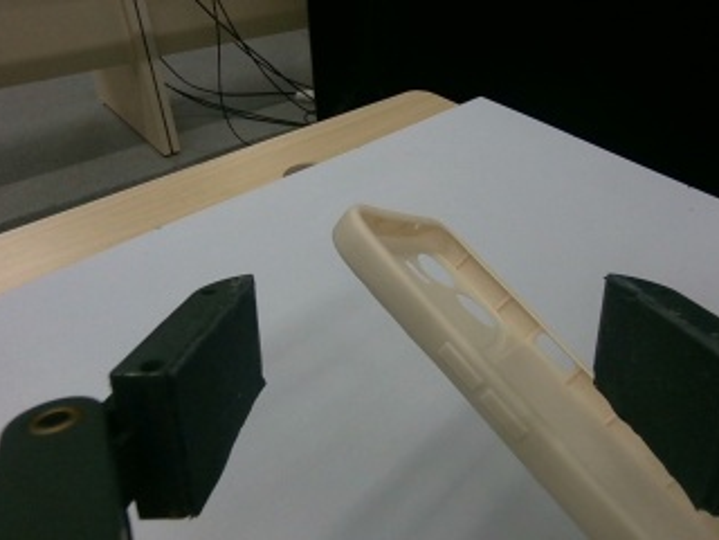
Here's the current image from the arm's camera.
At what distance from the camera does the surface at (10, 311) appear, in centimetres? 30.6 centimetres
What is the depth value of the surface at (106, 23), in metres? 1.367 metres
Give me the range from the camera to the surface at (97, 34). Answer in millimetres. 1371 millimetres
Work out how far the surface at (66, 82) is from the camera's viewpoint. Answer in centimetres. 210.7 centimetres
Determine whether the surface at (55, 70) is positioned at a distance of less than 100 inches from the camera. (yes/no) yes
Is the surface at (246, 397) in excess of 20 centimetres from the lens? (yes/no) no
